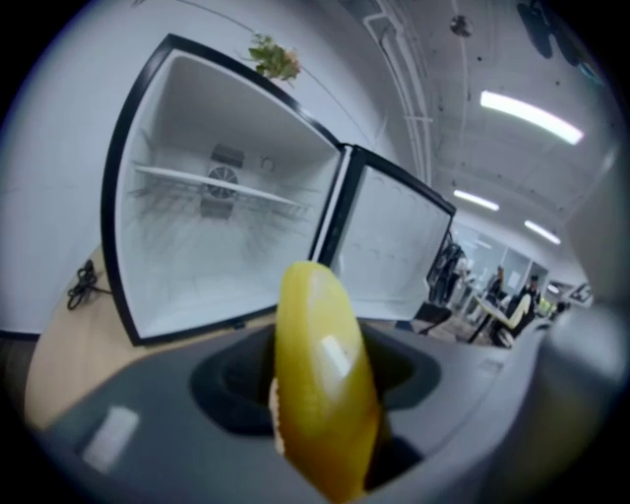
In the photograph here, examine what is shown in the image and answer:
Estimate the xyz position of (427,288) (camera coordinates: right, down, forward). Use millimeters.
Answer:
(360, 116, 406)

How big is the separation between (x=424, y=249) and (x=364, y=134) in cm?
174.9

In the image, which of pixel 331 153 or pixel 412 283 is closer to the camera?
pixel 331 153

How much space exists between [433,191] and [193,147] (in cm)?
64.0

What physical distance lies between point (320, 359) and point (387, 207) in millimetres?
385

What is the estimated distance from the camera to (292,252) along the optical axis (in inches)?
16.24

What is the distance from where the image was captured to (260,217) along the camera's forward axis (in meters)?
0.457

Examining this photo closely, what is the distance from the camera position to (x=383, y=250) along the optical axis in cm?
39.2

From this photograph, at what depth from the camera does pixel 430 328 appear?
0.931 meters

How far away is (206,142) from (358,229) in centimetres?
43.6

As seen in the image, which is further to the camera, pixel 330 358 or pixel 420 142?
pixel 420 142

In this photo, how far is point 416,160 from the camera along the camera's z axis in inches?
88.86

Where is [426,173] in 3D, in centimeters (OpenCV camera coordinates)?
(239.2, -171.6, 254.0)

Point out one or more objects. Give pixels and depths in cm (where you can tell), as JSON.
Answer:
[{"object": "shelf", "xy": [189, 178]}, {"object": "corn", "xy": [320, 374], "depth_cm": 6.2}, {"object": "open fridge", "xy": [148, 166]}]

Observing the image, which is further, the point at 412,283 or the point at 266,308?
the point at 412,283

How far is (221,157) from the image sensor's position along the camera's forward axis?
0.302 meters

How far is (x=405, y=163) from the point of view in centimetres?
265.5

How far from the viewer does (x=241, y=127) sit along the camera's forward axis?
24.9 centimetres
